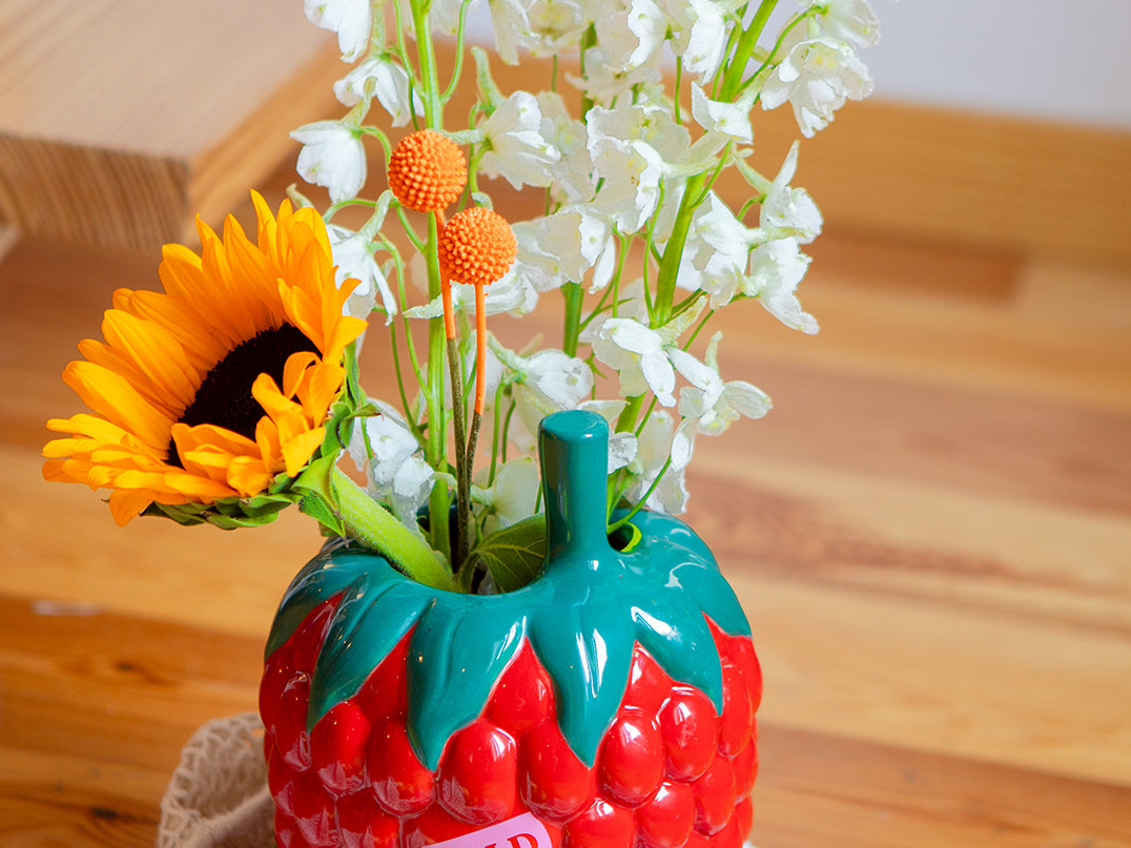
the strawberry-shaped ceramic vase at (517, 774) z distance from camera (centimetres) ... 72.1
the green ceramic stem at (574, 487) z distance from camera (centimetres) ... 71.0
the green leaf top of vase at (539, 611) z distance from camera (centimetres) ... 71.8
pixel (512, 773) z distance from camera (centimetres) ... 71.9
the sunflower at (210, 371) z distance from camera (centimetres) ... 71.0
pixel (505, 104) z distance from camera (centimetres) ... 69.3
